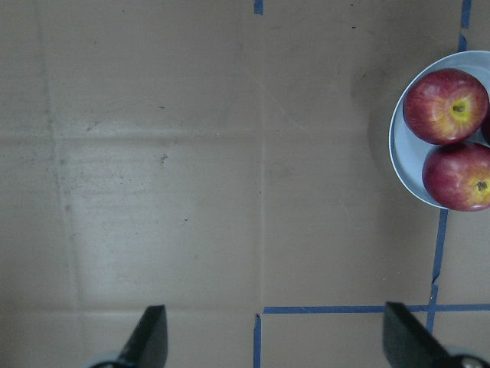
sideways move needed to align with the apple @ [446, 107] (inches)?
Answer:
Right by 7.3 in.
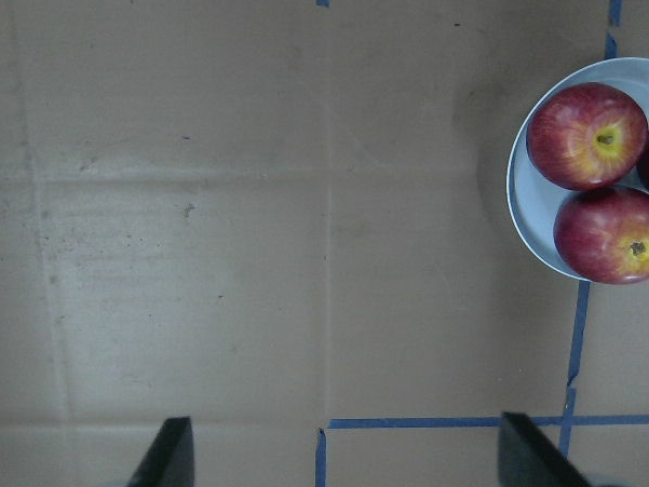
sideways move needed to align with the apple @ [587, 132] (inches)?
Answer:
Right by 7.3 in.
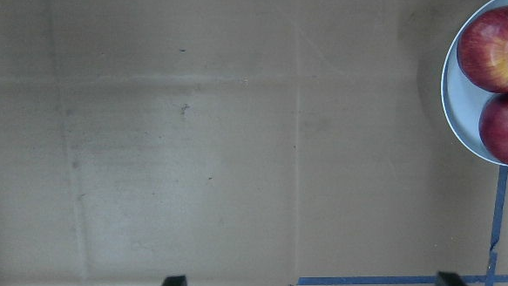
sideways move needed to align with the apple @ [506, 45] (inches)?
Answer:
Right by 7.3 in.
